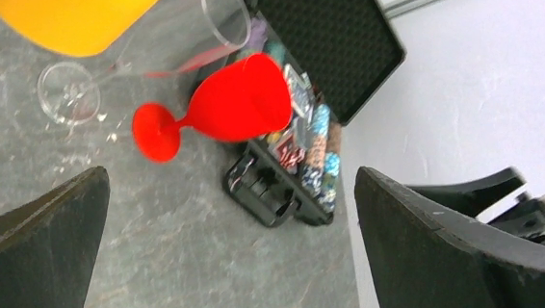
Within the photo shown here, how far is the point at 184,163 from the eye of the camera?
20.53 inches

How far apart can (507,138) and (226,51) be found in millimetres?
681

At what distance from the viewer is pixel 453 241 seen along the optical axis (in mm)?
89

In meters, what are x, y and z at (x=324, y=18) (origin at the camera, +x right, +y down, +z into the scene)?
(0.089, -0.237, 0.723)

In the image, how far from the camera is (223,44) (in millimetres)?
286

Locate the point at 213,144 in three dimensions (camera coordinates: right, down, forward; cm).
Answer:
(-8.4, -1.3, 57.7)

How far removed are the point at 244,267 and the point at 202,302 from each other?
0.091m

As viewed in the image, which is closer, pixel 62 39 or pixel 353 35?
pixel 62 39

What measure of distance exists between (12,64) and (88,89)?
0.078 m

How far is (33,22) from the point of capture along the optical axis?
0.184 m

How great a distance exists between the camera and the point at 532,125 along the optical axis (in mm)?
777

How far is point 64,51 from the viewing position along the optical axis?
0.201m

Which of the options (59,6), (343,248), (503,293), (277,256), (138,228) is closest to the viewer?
(503,293)

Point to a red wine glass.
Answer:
(239, 102)

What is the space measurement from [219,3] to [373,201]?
0.737 ft

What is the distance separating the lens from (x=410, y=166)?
88.1cm

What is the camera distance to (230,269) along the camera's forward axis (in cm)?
55.5

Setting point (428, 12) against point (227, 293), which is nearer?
point (227, 293)
